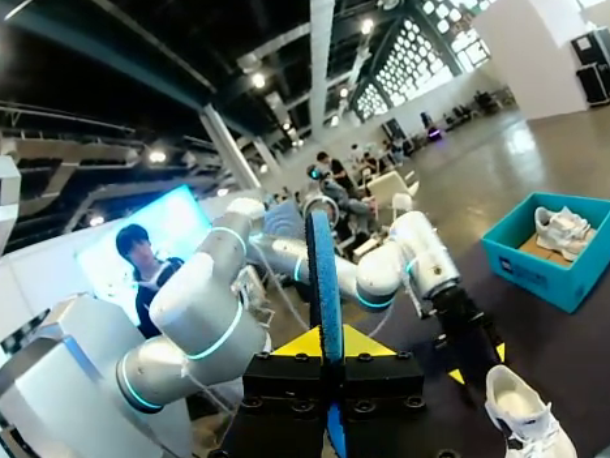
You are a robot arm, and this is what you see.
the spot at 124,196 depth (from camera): 582 cm
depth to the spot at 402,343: 77 cm
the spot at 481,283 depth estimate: 75 cm
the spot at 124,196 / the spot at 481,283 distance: 730 cm
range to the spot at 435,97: 680 cm
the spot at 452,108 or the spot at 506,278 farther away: the spot at 452,108
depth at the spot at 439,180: 478 cm
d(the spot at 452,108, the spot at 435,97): 62 cm
